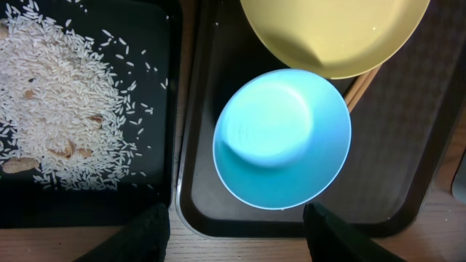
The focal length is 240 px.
From the jaws, how far left or right is the light blue bowl near x=282, y=135, in cm? Format: JSON Positive means left. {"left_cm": -4.8}
Looking at the image, is the black tray near x=405, y=113 situated on the gripper's left or right? Format: JSON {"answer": "right"}
How far is the light blue bowl near x=282, y=135 beyond where the jaws currently end, along the gripper axis, in cm? Format: JSON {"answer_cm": 14.3}
Along the direction of approach, how far does the black tray near x=405, y=113 lie ahead of the tips, in cm? Format: JSON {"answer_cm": 17.8}
